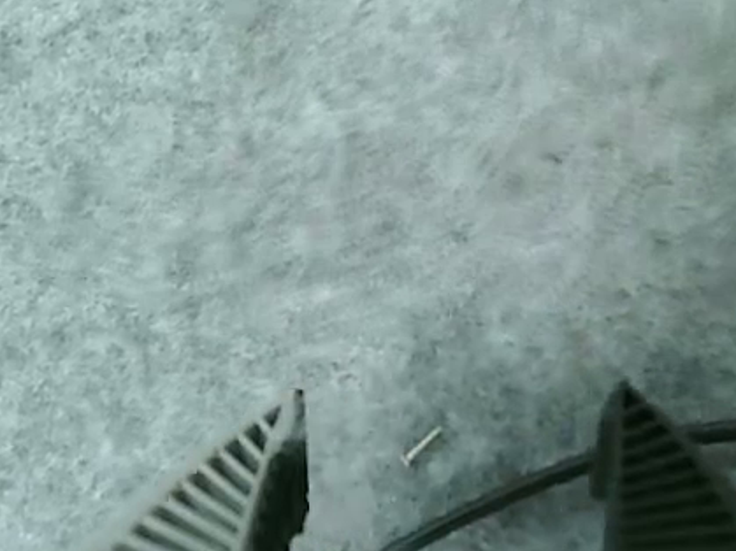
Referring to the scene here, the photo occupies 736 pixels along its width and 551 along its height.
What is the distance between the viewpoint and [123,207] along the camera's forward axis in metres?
0.164

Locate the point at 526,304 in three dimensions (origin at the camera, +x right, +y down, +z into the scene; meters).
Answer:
(0.028, 0.005, 0.141)

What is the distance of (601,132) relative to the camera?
0.472 ft

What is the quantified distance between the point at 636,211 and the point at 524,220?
20 mm

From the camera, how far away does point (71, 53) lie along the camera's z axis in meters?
0.174

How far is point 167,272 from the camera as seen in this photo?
16.0cm

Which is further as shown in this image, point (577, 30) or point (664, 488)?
point (577, 30)

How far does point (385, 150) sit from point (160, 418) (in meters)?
0.068

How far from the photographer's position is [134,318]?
15.9 cm

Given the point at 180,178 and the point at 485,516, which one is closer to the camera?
the point at 485,516

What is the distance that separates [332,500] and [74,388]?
5.8 cm

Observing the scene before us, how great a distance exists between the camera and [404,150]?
15.2cm

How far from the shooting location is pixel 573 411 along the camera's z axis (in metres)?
0.136

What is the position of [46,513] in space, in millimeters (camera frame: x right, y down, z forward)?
(-62, 46, 156)

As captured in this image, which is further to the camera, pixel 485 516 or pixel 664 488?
pixel 485 516

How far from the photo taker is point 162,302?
159 millimetres
